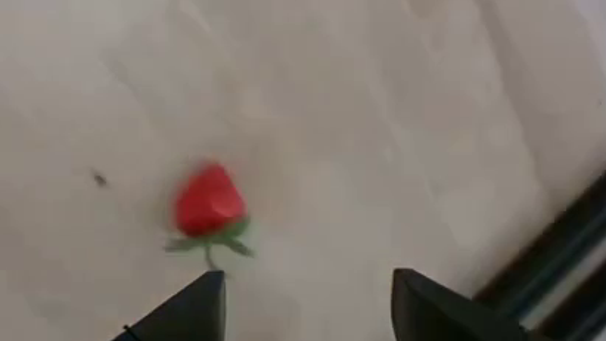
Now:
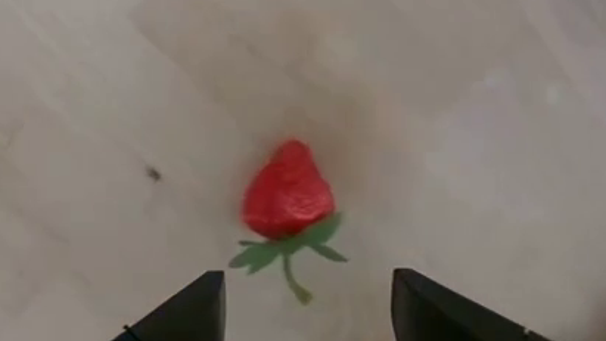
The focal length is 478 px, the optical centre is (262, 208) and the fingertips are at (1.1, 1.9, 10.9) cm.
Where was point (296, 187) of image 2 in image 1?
[221, 192]
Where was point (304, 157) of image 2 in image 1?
[223, 175]
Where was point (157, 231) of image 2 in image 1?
[93, 227]
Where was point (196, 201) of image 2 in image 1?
[132, 204]
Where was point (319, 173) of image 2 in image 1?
[234, 187]
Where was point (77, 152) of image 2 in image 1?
[34, 154]
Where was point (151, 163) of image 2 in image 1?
[98, 169]
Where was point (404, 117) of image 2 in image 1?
[296, 156]
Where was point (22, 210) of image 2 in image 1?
out of view
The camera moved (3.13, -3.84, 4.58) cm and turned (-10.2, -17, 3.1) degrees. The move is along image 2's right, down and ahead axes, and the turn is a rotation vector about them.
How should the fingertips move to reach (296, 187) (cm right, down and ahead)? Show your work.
In image 1: (221, 192)
Lens distortion: small
With the camera's turn undone = (221, 192) rotated by (10.2, 17, -3.1) degrees = (362, 102)
Disparity in y = 102 - 187 = -85 px
Pixels from centre = 102 - 208 = -106 px
Depth = (focal length × move down - pixels from centre × move ahead) / disparity = (478 × (-3.84) - (-106) × 4.58) / (-85) = (-1835.52 - (-485.48)) / (-85) = -1350.04 / (-85) = 15.9 cm
Right of the camera = (x - centre x) × depth / focal length = (296 - 262) × 15.9 / 478 = 1.1 cm
Down from the camera = (y - centre y) × depth / focal length = (187 - 208) × 15.9 / 478 = -0.7 cm
From the fingertips = (right, down, depth) - fingertips = (1.1, -0.7, 15.9) - (1.1, 1.9, 10.9) = (0.0, -2.6, 5.0) cm
Between the fingers? no
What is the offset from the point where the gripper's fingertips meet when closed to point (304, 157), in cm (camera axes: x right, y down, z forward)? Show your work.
In image 1: (223, 175)
Lens distortion: small
With the camera's turn undone = (223, 175) rotated by (10.2, 17, -3.1) degrees = (364, 84)
Disparity in y = 84 - 157 = -73 px
Pixels from centre = 84 - 208 = -124 px
Depth = (focal length × move down - pixels from centre × move ahead) / disparity = (478 × (-3.84) - (-124) × 4.58) / (-73) = (-1835.52 - (-567.92)) / (-73) = -1267.6 / (-73) = 17.4 cm
Right of the camera = (x - centre x) × depth / focal length = (304 - 262) × 17.4 / 478 = 1.5 cm
Down from the camera = (y - centre y) × depth / focal length = (157 - 208) × 17.4 / 478 = -1.9 cm
From the fingertips = (right, down, depth) - fingertips = (1.5, -1.9, 17.4) - (1.1, 1.9, 10.9) = (0.4, -3.8, 6.5) cm
Between the fingers? no
